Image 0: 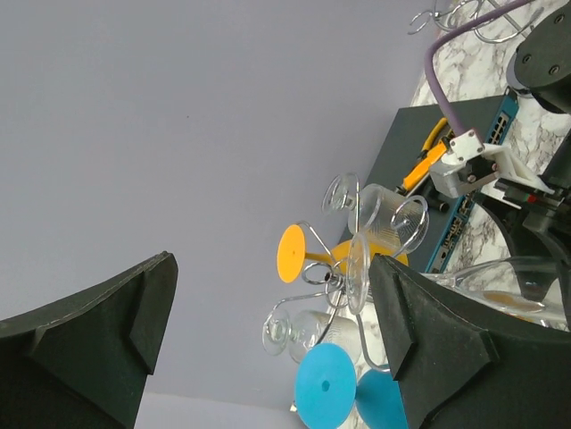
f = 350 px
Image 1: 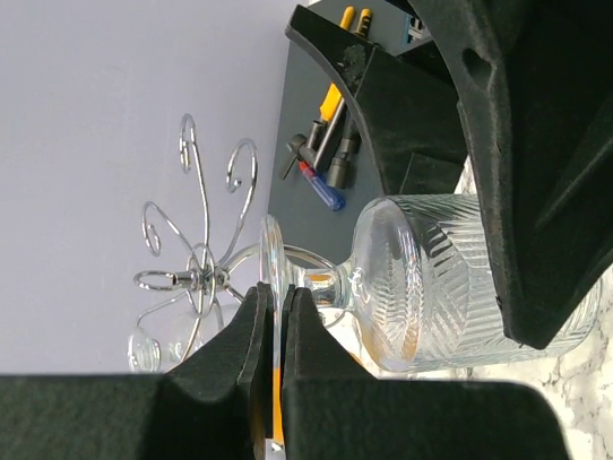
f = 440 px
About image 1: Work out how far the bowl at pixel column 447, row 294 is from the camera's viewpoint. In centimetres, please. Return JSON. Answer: {"answer_cm": 16.4}
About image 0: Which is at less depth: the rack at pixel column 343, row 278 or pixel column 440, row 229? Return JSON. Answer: {"answer": "rack at pixel column 343, row 278"}
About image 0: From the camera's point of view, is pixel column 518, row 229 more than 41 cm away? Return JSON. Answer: {"answer": false}
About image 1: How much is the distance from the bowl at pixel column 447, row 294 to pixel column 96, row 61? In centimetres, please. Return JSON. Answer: {"answer_cm": 66.6}
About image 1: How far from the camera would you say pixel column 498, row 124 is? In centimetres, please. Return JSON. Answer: {"answer_cm": 10.2}
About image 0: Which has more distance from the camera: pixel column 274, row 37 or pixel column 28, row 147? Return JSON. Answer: {"answer": "pixel column 274, row 37"}
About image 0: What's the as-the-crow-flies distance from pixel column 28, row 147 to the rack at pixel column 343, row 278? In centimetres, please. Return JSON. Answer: {"answer_cm": 60.0}
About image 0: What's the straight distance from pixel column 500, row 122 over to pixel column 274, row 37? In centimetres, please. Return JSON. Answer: {"answer_cm": 48.9}
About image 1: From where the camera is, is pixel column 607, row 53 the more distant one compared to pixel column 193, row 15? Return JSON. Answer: {"answer": false}
